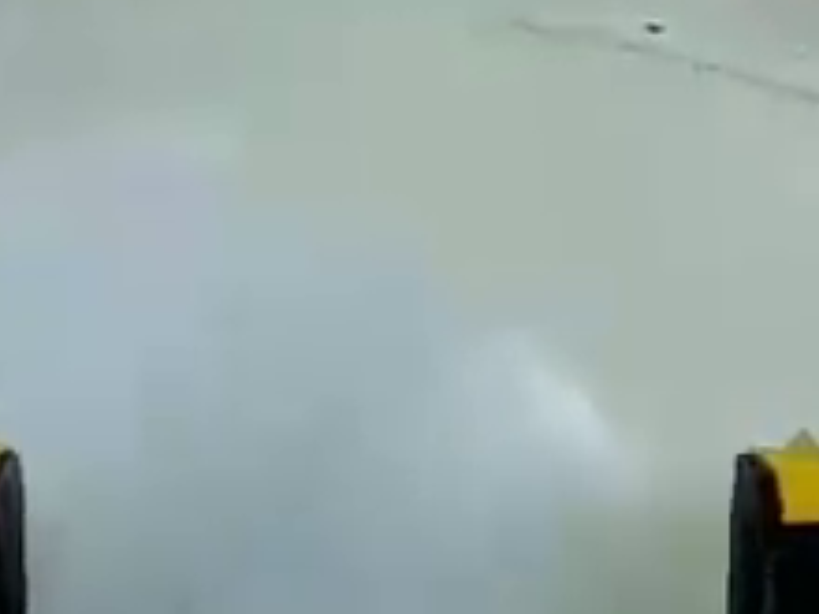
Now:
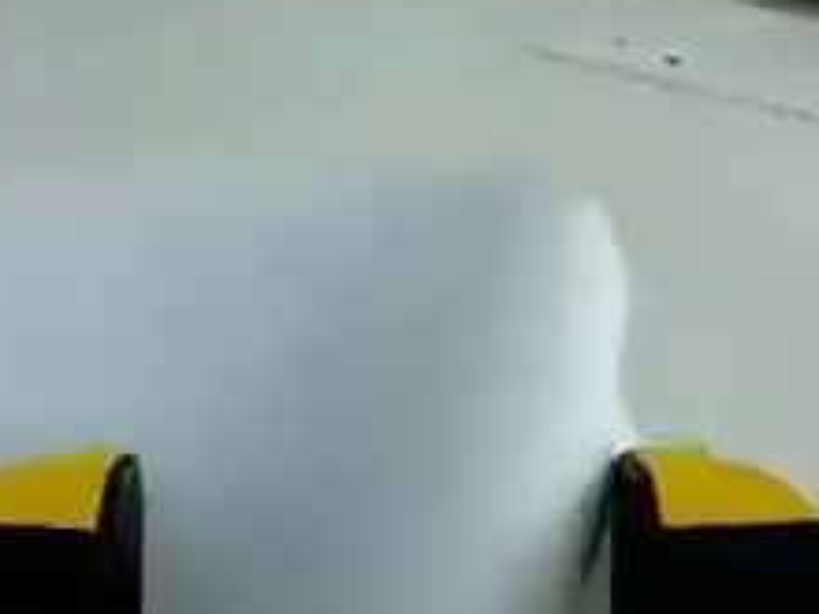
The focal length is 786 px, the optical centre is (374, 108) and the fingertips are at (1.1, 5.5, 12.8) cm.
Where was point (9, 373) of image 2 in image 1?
out of view
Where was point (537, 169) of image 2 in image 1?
[508, 150]
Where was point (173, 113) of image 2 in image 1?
[141, 95]
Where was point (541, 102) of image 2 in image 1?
[512, 77]
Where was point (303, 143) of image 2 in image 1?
[268, 126]
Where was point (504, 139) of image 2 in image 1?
[477, 117]
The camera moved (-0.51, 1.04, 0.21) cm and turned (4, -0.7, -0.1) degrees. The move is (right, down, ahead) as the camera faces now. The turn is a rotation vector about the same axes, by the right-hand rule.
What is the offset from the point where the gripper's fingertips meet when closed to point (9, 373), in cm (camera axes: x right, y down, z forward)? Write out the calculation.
Match in image 1: out of view, so can't triangulate
Depth ≈ 13.4 cm
Right of the camera ≈ -7.0 cm
Down from the camera ≈ 5.1 cm
Offset = (right, down, depth) - fingertips = (-7.0, 5.1, 13.4) - (1.1, 5.5, 12.8) = (-8.1, -0.4, 0.6) cm
Between the fingers? no
